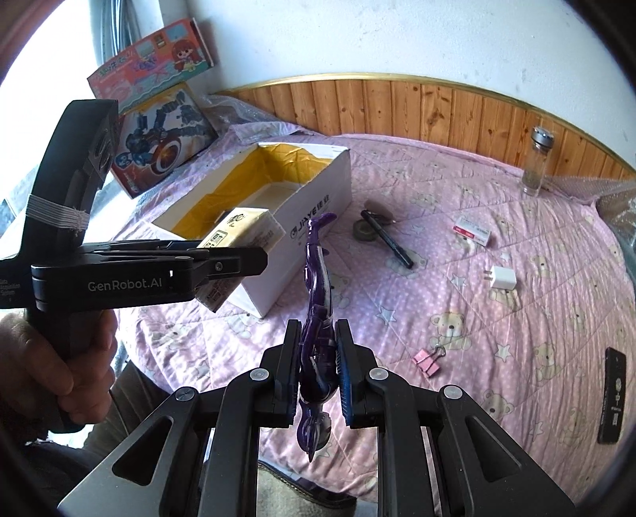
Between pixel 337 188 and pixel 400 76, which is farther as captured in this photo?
pixel 400 76

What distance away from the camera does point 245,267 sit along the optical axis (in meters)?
0.144

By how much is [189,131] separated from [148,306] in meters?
0.774

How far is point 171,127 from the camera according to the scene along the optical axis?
2.394 ft

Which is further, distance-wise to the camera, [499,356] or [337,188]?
[337,188]

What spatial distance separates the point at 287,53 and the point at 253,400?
944 mm

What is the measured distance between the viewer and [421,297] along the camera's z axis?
320mm

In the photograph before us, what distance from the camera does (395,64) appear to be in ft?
1.649

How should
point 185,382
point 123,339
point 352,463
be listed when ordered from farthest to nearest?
point 123,339, point 185,382, point 352,463

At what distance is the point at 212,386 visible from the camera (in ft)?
0.866

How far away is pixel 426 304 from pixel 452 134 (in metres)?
0.568

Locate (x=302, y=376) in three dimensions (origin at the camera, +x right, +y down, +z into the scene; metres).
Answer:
(-0.005, 0.047, 0.095)

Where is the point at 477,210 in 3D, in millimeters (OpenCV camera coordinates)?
(343, -111, 425)

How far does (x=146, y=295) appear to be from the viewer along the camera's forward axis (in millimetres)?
82

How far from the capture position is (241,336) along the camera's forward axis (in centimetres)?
31.9

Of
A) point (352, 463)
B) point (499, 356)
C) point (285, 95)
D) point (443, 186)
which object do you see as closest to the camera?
point (352, 463)

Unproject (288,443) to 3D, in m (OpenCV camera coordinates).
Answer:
(-0.029, 0.196, 0.214)

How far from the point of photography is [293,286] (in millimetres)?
366

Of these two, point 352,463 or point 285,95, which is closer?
point 352,463

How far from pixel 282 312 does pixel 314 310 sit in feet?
0.794

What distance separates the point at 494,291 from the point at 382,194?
0.306m

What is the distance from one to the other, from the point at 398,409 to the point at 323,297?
60 mm

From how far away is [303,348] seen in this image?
0.324 feet
